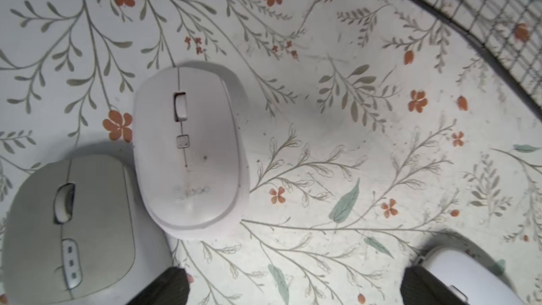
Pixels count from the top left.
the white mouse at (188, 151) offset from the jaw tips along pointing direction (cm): 6
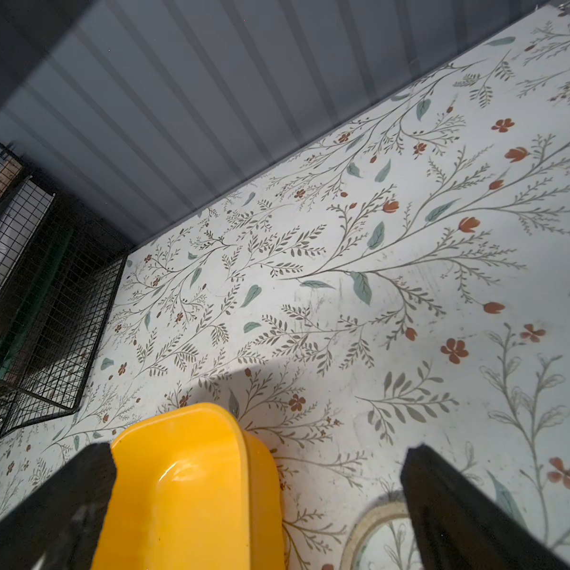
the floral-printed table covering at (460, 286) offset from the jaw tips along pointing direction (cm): 16
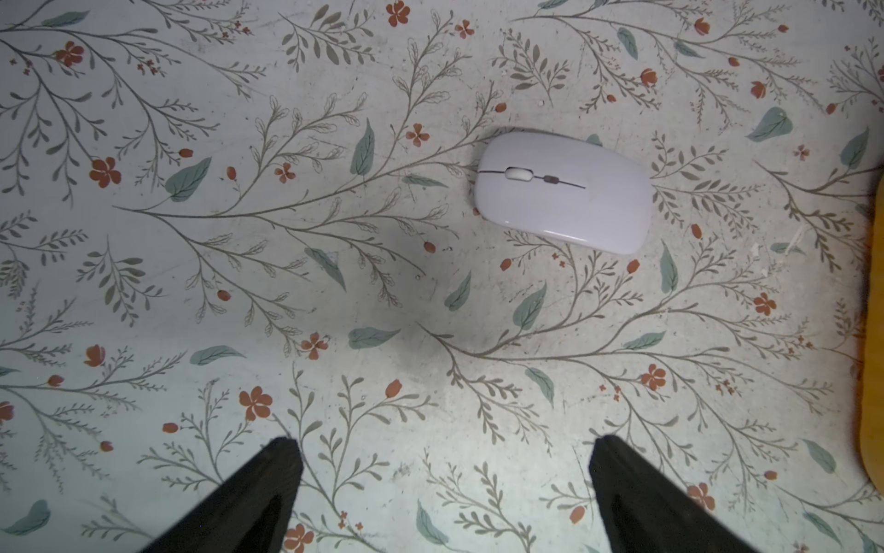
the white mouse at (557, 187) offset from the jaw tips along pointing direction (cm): 12
